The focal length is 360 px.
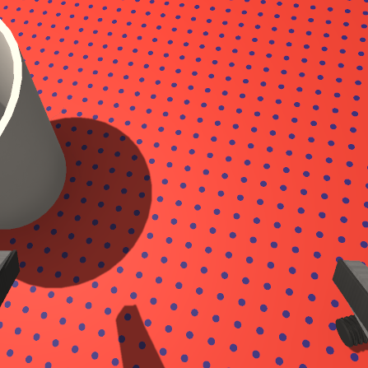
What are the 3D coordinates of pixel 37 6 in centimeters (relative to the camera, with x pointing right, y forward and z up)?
(-10.3, 24.4, 12.5)

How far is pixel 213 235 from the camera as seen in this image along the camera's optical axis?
0.601 feet

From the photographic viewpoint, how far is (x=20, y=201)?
0.156m

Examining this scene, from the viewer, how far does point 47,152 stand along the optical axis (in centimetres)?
16.0

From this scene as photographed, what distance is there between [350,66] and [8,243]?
21.8 centimetres

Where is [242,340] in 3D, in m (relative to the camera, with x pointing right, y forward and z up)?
(0.027, 0.166, -0.072)

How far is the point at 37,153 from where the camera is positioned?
5.79 inches

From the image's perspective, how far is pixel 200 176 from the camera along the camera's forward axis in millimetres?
195

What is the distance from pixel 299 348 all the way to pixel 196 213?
0.256ft

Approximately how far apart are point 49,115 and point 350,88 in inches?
6.97

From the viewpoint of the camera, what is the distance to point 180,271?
0.583ft

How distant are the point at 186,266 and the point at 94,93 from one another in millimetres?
119

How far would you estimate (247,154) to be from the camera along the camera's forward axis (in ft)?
0.650

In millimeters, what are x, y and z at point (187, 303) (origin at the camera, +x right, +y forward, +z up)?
(1, 172, -58)

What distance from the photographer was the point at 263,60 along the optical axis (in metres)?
0.219

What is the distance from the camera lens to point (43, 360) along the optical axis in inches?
6.51
